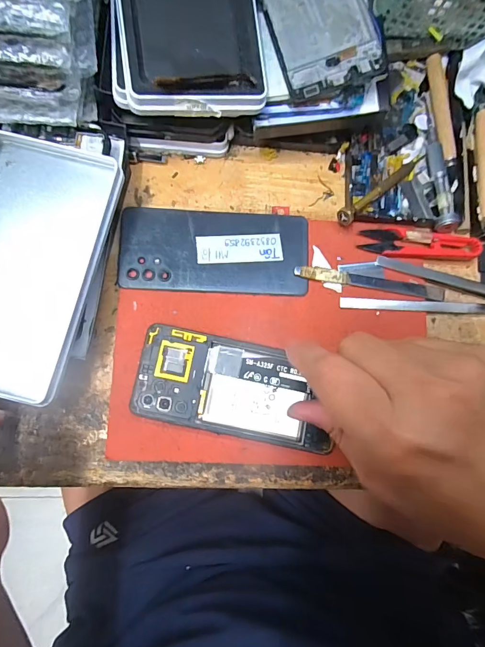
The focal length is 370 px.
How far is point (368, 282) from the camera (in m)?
0.31
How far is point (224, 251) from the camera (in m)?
0.30
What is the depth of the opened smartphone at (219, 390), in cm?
28.6
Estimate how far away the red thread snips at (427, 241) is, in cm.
31.4
